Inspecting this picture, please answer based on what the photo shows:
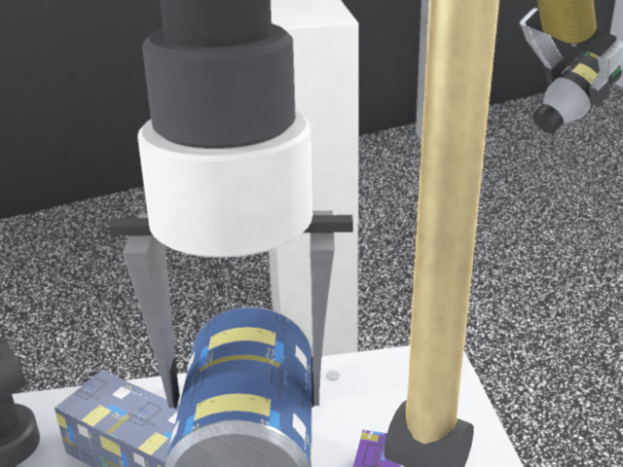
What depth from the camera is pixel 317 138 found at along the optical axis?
6.172ft

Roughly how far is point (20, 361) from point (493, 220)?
1690 mm

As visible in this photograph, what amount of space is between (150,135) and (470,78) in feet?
0.723

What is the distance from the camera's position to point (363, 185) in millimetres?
3167

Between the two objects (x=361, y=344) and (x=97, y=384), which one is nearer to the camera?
(x=97, y=384)

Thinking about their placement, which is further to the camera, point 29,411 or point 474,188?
point 29,411

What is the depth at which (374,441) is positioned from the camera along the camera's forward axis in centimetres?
84.2

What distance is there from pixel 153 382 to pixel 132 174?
228.0 centimetres

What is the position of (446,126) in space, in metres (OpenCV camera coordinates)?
(0.086, -0.068, 0.498)

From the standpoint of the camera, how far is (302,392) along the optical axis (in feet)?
1.389

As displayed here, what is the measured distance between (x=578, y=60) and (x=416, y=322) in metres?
0.390

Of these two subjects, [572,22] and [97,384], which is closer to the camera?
[572,22]

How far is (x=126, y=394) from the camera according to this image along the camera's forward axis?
2.855 ft

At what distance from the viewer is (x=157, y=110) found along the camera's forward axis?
13.27 inches

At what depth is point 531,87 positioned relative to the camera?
12.948 ft

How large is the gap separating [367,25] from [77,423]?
2.784 meters

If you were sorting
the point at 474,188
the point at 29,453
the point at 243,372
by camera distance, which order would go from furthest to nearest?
the point at 29,453 > the point at 474,188 > the point at 243,372

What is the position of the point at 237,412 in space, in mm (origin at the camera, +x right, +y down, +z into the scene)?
(-36, 87, 382)

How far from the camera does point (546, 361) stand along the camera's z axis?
2199 mm

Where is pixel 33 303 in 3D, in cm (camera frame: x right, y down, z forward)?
(-89.4, 22.4, 251.6)

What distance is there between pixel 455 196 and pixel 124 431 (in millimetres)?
480

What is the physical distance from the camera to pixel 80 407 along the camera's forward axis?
0.855 metres

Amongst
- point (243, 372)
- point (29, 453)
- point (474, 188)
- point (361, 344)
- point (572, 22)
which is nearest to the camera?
point (243, 372)
